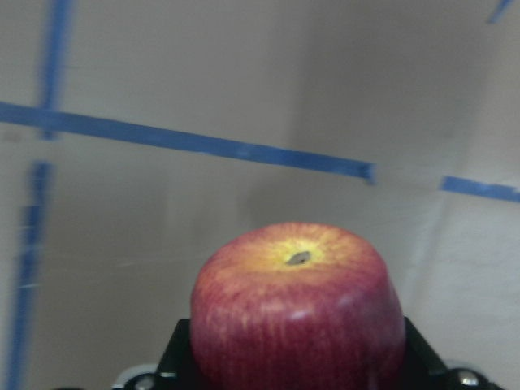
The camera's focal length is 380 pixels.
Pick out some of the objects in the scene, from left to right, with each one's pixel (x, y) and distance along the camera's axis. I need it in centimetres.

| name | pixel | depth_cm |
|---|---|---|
| blue tape strip | [41, 173] | 19.6 |
| blue tape strip | [59, 19] | 18.3 |
| blue tape strip | [84, 125] | 19.5 |
| blue tape strip | [450, 184] | 24.7 |

